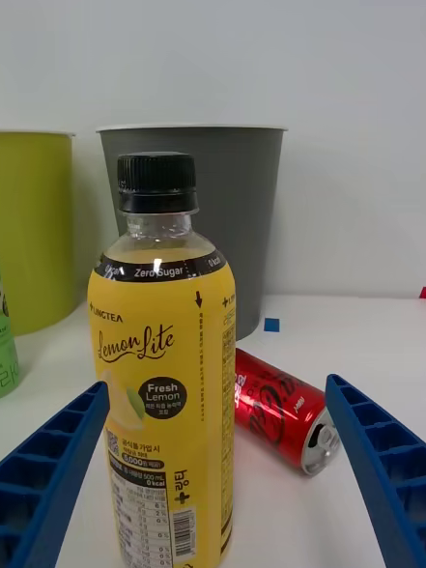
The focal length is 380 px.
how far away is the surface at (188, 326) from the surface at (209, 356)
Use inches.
0.7 in

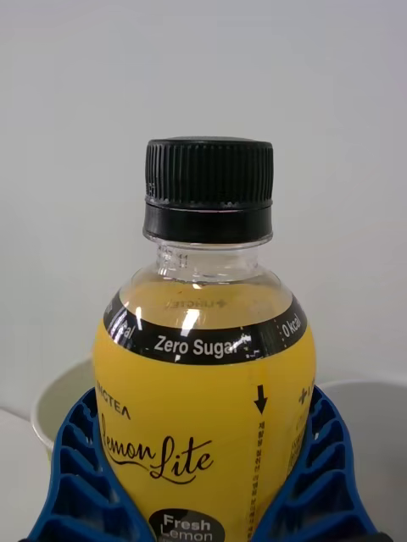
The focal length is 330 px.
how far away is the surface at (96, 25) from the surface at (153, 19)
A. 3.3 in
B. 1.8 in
A

